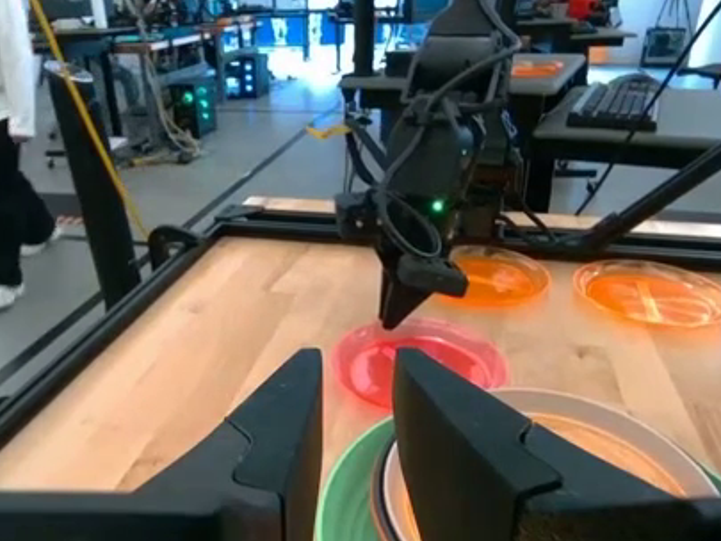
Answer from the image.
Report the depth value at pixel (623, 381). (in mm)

553 mm

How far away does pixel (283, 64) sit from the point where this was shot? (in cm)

590.0 cm

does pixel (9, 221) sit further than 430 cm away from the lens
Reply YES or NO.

NO

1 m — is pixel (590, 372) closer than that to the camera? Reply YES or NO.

YES

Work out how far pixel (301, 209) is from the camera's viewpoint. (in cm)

93.6 cm

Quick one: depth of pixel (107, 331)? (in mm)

587 mm

